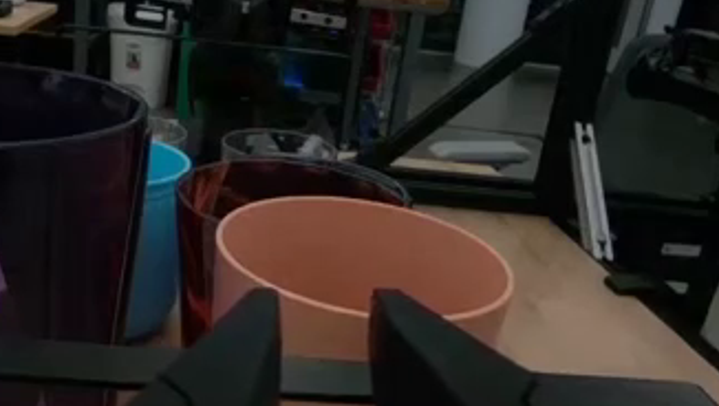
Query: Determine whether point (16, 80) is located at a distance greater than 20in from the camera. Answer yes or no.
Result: No
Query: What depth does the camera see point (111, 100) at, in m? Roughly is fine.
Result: 0.20m
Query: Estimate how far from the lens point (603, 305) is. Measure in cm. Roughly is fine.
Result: 62cm
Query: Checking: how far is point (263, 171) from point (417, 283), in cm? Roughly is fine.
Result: 11cm
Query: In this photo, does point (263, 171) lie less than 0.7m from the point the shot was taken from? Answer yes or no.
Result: Yes
